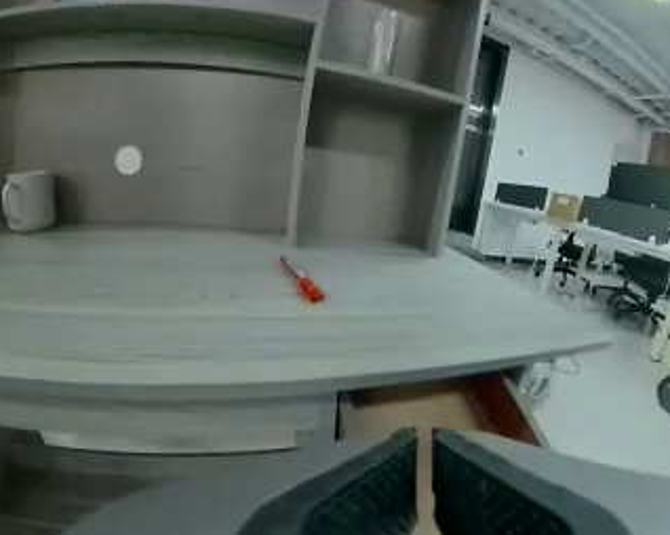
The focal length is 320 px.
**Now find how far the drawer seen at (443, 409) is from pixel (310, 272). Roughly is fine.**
Straight line: 0.2 m.

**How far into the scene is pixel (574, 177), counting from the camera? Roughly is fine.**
Its depth is about 3.5 m.

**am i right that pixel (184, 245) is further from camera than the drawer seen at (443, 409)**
Yes.

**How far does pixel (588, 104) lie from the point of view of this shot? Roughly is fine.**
Estimated at 3.1 m.

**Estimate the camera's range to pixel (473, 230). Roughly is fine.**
Its depth is about 3.7 m.

